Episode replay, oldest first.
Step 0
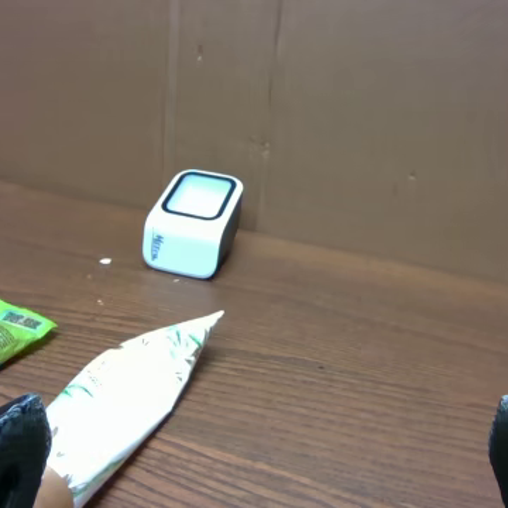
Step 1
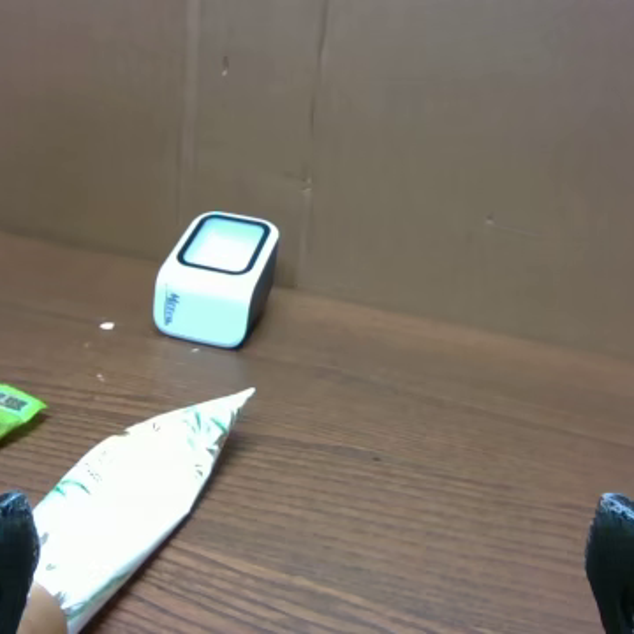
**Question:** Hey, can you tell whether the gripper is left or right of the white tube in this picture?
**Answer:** right

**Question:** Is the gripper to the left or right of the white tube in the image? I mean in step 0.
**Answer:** right

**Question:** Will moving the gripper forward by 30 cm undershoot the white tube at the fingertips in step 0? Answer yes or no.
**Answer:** no

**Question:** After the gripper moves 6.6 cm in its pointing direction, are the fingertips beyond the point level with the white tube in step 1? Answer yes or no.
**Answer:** no

